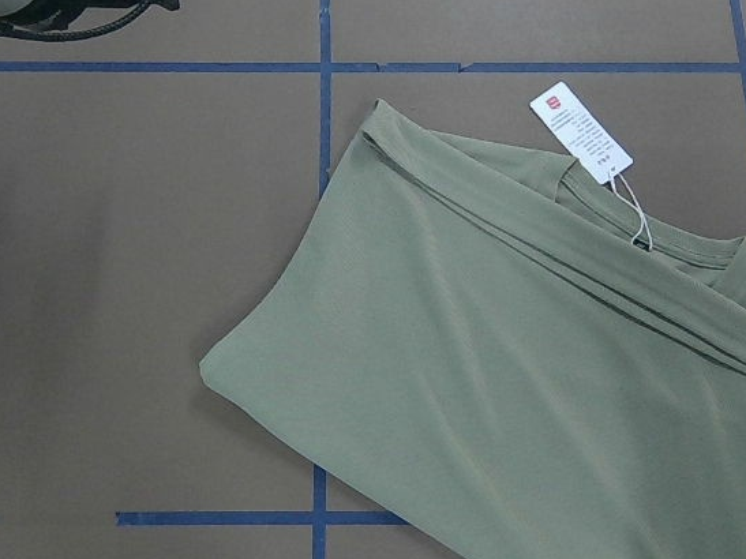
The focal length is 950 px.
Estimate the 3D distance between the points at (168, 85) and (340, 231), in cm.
21.9
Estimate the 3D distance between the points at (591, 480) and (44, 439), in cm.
44.2
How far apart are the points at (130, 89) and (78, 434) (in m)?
0.31
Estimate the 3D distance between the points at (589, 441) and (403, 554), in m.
0.17
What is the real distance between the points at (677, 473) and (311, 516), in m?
0.29
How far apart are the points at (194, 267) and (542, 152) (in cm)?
32.7
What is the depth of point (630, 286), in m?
0.81
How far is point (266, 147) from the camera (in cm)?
86.5
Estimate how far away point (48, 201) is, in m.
0.85
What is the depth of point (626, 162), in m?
0.87
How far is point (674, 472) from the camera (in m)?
0.77
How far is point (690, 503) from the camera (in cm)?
76.0
